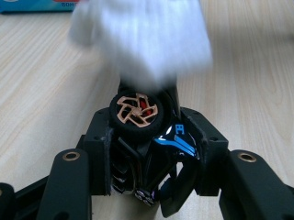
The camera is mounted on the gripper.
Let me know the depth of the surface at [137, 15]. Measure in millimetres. Estimated at 79 millimetres.
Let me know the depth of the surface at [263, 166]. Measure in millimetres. Estimated at 64 millimetres.
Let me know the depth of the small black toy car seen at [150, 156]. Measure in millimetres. Estimated at 76 millimetres.
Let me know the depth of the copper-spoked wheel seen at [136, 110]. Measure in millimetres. Estimated at 78 millimetres.
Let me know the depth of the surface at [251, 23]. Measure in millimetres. Estimated at 268 millimetres.
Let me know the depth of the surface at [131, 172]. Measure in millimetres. Estimated at 77 millimetres.
